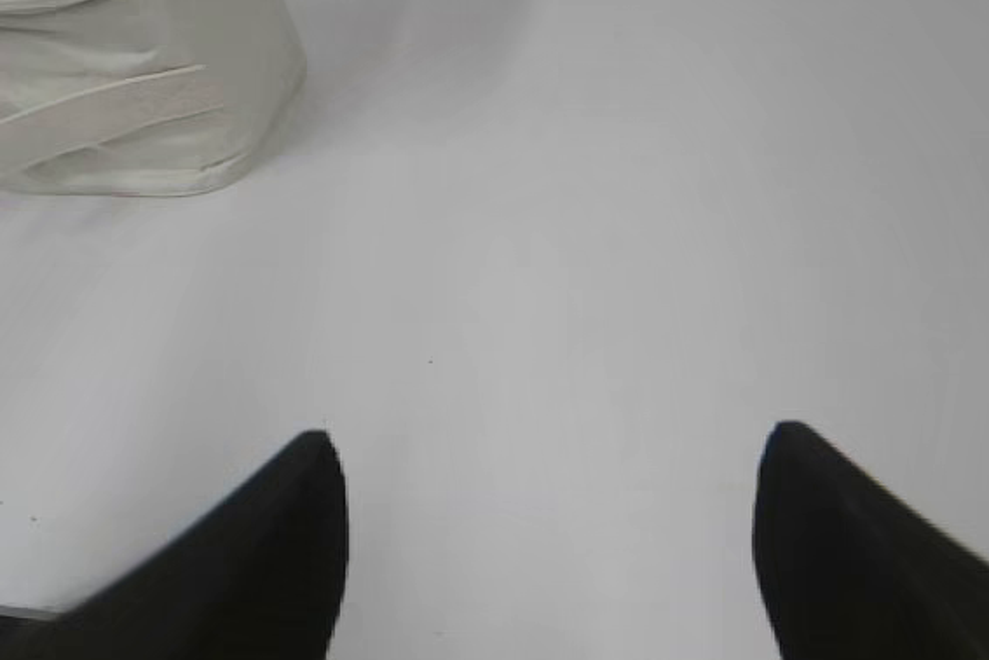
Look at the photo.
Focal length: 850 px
Does the bag @ x=131, y=81 appear on the left or right relative to the tool tip?
(a) left (b) right
a
Suppose you drive the end effector forward by 670 mm. Would you still come up short of the bag @ x=131, y=81?
(a) No (b) Yes
a
